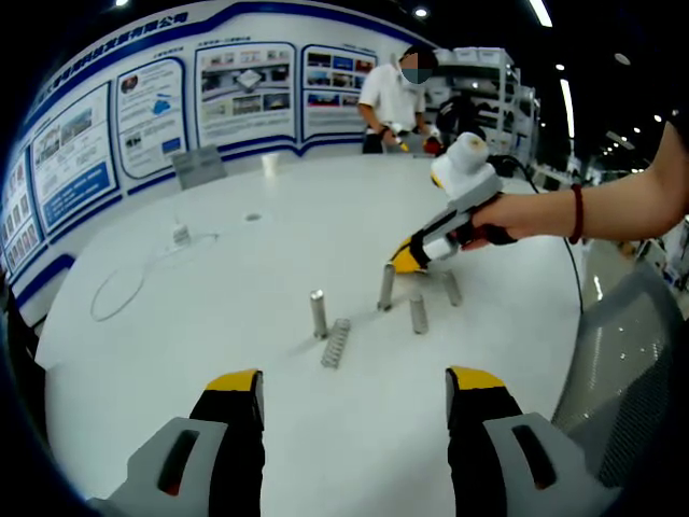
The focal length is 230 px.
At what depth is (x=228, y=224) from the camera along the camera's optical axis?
0.449 m

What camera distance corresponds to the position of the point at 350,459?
0.413ft

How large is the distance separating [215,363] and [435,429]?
21.6 cm

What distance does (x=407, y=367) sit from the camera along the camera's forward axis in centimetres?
19.6

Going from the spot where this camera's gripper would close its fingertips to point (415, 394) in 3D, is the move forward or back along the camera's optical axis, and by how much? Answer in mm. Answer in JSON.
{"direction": "forward", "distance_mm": 56}

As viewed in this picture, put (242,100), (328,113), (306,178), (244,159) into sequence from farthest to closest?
(328,113)
(244,159)
(242,100)
(306,178)

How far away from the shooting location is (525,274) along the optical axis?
313 millimetres

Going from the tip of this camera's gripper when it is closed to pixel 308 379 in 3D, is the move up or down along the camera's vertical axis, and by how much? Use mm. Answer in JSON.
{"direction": "down", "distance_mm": 46}

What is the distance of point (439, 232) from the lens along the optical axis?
0.249 metres

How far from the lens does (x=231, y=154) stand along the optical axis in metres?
1.725

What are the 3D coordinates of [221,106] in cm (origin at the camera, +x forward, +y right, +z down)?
(139.4, -112.7, -137.6)

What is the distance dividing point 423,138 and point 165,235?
1727mm

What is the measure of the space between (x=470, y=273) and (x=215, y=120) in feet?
7.139

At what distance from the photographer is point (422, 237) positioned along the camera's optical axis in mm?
298

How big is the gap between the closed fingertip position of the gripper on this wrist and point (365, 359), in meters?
0.096

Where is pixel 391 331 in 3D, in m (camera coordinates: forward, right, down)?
(0.234, 0.043, 0.072)

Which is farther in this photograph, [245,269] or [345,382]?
[245,269]

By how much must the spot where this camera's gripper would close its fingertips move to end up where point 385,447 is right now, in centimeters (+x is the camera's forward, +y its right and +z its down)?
(1.8, 2.4, 8.4)

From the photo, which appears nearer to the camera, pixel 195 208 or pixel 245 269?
pixel 245 269

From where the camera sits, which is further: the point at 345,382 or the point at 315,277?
the point at 315,277

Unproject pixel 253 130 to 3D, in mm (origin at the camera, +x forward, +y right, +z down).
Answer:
(1719, -900, -1234)

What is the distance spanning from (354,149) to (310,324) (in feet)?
8.790

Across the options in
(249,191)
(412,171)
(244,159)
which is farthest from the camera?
(244,159)

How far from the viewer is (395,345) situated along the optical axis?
218mm

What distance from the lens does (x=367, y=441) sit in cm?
13.9

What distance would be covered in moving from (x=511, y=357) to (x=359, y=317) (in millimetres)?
184

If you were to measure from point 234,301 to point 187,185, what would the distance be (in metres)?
1.615
